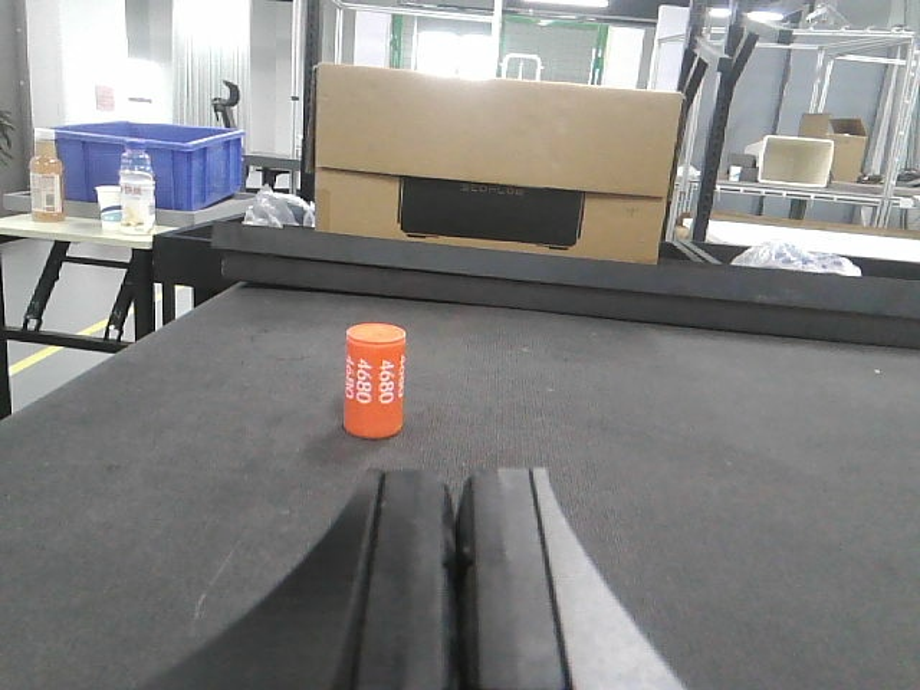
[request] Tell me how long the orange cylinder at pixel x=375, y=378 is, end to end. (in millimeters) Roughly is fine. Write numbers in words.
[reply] Eighty-eight millimetres
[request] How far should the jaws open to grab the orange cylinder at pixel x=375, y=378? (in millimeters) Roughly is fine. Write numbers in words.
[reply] Forty-three millimetres
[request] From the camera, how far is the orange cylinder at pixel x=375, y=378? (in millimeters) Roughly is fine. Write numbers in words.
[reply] Five hundred thirteen millimetres
